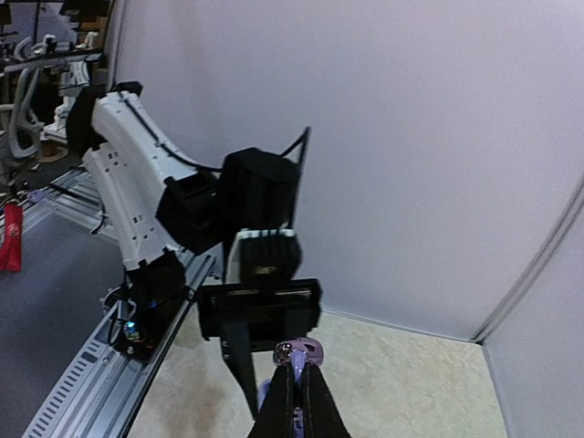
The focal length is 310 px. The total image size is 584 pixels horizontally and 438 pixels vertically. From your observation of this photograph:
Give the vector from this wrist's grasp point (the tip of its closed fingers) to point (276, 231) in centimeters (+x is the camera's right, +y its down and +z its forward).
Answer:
(-1.1, -4.5, 9.3)

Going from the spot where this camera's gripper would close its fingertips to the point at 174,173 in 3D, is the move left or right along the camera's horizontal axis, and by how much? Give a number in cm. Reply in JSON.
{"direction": "left", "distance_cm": 13.5}

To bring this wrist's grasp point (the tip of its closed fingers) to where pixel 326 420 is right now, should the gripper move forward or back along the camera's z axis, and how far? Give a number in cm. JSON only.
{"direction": "back", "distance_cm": 3.2}

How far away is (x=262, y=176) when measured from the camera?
10.18 inches

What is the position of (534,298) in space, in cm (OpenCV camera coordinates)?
(56.2, 18.9, 55.9)

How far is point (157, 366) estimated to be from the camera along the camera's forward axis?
43.9 centimetres

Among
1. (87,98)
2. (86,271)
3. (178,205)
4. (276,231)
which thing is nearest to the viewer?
(276,231)

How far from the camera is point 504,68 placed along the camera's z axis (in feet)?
1.370

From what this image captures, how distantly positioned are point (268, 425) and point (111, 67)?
2.164 ft

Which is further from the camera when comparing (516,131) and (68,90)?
(68,90)

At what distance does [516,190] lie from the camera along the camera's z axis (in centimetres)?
51.9

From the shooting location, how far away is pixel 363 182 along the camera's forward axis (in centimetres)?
56.4

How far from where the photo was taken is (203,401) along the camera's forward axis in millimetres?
411

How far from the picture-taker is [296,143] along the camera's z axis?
1.743ft

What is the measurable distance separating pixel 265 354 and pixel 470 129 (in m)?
0.549

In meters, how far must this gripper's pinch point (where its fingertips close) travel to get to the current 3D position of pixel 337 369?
0.504

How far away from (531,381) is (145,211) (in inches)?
32.21

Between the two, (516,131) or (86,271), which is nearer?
(516,131)

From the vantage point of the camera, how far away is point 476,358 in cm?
62.3

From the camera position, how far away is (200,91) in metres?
0.524

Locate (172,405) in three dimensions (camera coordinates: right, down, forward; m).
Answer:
(-0.184, 0.285, 0.388)

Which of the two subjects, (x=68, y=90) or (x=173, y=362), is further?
(x=68, y=90)

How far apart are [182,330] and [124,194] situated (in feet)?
0.866

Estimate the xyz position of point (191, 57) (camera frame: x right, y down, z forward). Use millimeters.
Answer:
(-186, -290, 495)

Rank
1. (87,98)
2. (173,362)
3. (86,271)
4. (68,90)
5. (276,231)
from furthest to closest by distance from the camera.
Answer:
(68,90) > (86,271) > (173,362) > (87,98) > (276,231)

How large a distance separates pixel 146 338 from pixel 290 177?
0.390m

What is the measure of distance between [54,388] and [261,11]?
694 mm
